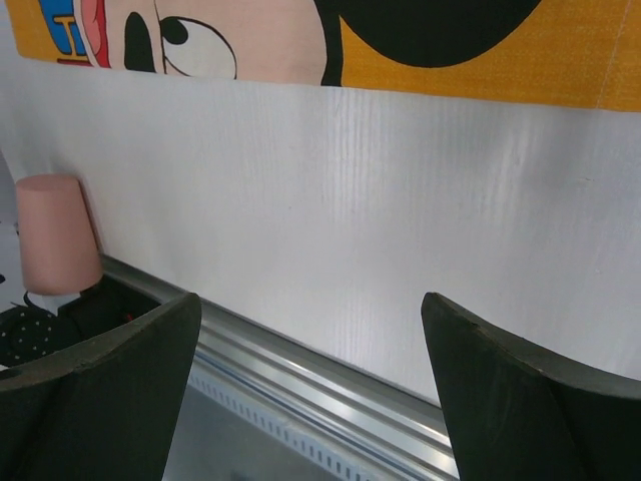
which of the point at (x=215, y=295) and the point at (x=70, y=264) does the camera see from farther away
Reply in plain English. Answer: My answer is the point at (x=70, y=264).
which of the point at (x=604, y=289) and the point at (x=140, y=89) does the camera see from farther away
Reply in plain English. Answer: My answer is the point at (x=140, y=89).
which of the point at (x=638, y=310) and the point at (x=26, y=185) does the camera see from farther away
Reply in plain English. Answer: My answer is the point at (x=26, y=185).
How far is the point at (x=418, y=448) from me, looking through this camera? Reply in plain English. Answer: Around 312 millimeters.
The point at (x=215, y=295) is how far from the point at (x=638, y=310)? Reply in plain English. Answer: Roughly 333 millimeters in a straight line.
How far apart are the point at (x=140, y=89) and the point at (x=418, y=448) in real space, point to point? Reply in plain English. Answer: The distance is about 374 millimeters.
